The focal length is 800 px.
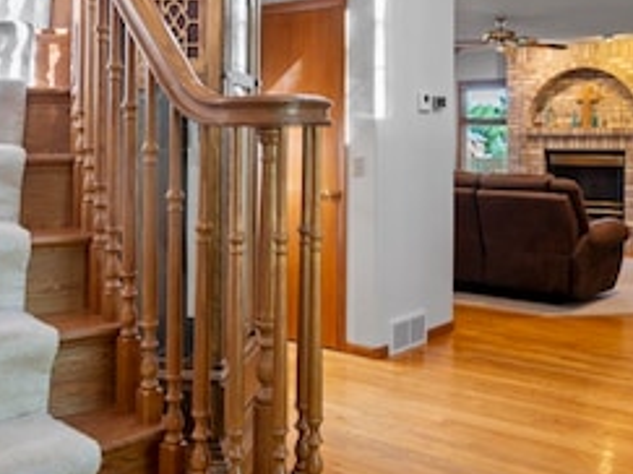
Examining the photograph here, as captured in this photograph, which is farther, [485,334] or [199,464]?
[485,334]

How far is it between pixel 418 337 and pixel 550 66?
6928mm

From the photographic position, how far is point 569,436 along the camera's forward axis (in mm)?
3364

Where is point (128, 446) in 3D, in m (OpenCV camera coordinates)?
(-0.40, 0.46, 1.77)

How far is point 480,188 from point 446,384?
8.14 ft

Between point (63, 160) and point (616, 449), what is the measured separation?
2.41 m

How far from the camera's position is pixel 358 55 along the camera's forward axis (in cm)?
469

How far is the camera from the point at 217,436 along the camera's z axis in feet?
6.86

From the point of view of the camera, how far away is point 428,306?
5095 mm

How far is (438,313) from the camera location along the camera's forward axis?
204 inches

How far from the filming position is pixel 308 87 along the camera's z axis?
16.1ft

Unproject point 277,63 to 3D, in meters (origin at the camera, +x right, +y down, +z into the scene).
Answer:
(-0.24, -1.10, 5.07)

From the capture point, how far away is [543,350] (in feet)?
15.6

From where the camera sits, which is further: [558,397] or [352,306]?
[352,306]

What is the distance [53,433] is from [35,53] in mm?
1525

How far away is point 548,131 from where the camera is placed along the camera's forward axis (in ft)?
35.0

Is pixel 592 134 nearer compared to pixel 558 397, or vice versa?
pixel 558 397

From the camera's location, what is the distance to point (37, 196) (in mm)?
2271

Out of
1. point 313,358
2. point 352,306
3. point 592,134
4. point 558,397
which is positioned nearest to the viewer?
point 313,358

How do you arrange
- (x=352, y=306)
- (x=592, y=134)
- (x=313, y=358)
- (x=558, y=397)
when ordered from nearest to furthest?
1. (x=313, y=358)
2. (x=558, y=397)
3. (x=352, y=306)
4. (x=592, y=134)

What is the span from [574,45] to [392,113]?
6650 mm

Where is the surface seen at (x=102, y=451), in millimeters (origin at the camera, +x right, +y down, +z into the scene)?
(-443, 451, 1712)

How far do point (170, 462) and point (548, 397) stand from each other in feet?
8.44
